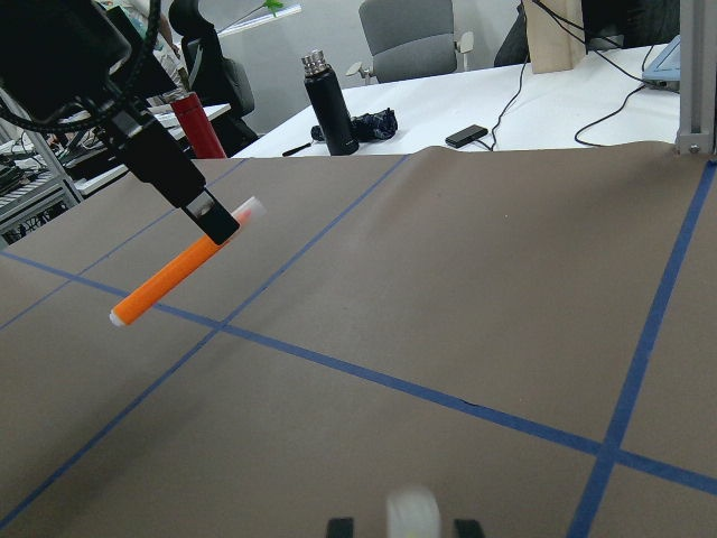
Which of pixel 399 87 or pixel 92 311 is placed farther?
pixel 399 87

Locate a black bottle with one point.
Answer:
(329, 102)

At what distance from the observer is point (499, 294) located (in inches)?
18.21

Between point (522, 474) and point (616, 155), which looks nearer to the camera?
point (522, 474)

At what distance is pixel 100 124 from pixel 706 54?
517mm

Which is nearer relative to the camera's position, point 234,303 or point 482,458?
point 482,458

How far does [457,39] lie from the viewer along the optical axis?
2.515m

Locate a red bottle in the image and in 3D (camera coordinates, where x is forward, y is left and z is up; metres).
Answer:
(198, 124), at (1.196, 0.370, 0.329)

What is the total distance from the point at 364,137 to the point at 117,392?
2.736 ft

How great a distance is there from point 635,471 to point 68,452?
0.470 metres

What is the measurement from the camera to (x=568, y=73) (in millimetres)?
1146

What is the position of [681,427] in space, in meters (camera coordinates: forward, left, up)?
(0.310, -0.195, -0.097)

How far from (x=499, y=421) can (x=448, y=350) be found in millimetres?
84

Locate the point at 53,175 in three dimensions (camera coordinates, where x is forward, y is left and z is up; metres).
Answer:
(1.637, 0.969, 0.291)

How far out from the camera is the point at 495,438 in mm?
346

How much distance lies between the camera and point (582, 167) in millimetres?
594

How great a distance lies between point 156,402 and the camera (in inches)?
19.60

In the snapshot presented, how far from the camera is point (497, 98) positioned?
1169mm

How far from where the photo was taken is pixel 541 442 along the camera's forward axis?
1.092 ft
